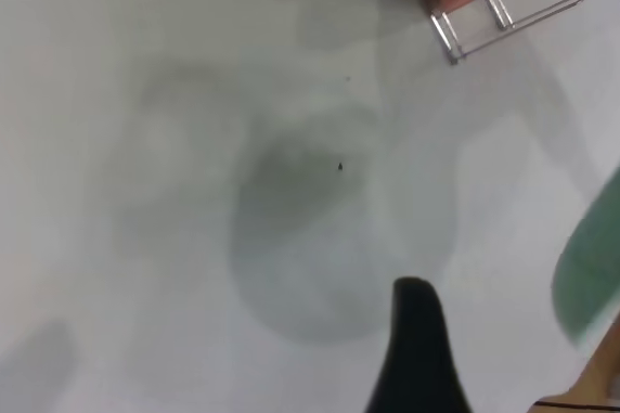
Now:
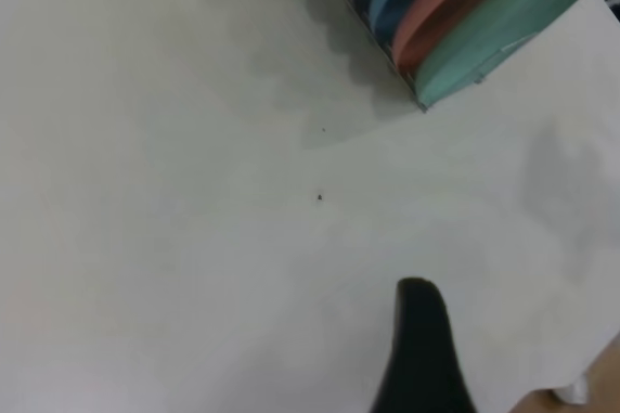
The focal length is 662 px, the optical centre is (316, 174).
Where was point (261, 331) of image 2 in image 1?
[272, 341]
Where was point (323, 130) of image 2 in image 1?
[345, 75]
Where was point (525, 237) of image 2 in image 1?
[536, 222]
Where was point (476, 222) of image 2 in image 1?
[494, 203]
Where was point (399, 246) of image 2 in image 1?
[421, 230]
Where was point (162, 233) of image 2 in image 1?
[148, 205]
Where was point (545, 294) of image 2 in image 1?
[551, 287]
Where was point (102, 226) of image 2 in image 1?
[65, 190]
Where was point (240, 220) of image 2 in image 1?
[248, 190]
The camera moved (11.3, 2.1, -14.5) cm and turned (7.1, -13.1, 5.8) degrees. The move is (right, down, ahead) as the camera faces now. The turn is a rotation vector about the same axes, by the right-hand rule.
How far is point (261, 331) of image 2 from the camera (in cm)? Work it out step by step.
In image 1: (272, 341)
Lens distortion: small
Corrected for the turn = (272, 341) rotated by (-7.1, 13.1, -5.8) degrees = (448, 431)
Disparity in x = 448 - 261 = 187 px
Pixels from centre = 448 - 316 = 132 px
Depth = (focal length * move right - pixels from centre * move ahead) / disparity = (662 * 11.3 - 132 * (-14.5)) / 187 = (7480.6 - (-1914)) / 187 = 9394.6 / 187 = 50.2 cm
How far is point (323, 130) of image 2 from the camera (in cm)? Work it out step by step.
In image 1: (345, 75)
Lens distortion: small
Corrected for the turn = (345, 75) rotated by (-7.1, 13.1, -5.8) degrees = (493, 146)
Disparity in x = 493 - 323 = 170 px
Pixels from centre = 493 - 316 = 177 px
Depth = (focal length * move right - pixels from centre * move ahead) / disparity = (662 * 11.3 - 177 * (-14.5)) / 170 = (7480.6 - (-2566.5)) / 170 = 10047.1 / 170 = 59.1 cm
